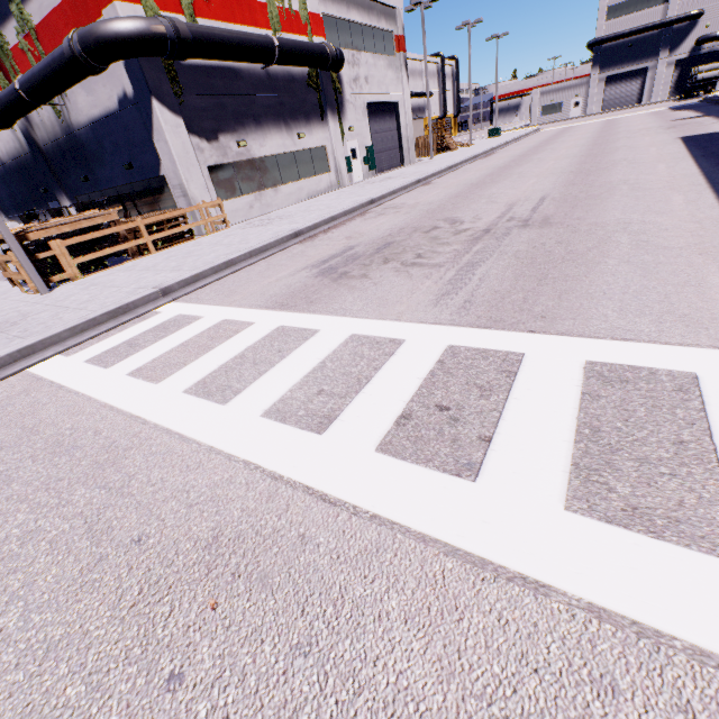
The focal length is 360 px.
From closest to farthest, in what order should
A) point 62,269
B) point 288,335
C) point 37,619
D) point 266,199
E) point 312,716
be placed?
point 312,716 < point 37,619 < point 288,335 < point 62,269 < point 266,199

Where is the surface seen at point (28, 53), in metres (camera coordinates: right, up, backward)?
(-14.36, 13.29, -15.60)

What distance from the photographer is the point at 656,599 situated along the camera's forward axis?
5.99ft

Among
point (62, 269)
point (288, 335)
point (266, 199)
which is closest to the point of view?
point (288, 335)

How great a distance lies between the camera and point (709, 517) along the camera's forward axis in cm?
212

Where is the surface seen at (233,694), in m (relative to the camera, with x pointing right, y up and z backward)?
(-0.63, -1.68, -1.80)

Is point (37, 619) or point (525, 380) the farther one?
point (525, 380)

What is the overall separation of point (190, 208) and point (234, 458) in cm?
1353

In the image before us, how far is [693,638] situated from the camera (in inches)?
65.9

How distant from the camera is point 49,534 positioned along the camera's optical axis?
2910 mm

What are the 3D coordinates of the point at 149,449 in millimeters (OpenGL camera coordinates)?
(-2110, -911, -3621)

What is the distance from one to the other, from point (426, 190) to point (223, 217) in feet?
29.6

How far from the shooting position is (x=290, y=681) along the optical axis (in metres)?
1.81

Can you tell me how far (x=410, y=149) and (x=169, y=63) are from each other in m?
21.4

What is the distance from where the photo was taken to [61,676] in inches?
79.0

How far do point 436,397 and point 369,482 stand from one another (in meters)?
1.17

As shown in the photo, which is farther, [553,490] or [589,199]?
[589,199]

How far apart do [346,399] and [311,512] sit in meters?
1.35

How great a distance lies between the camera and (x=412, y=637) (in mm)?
1873

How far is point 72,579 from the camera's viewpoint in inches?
99.3

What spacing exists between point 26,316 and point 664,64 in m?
76.5

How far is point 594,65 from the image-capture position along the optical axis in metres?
53.5

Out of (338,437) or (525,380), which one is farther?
(525,380)
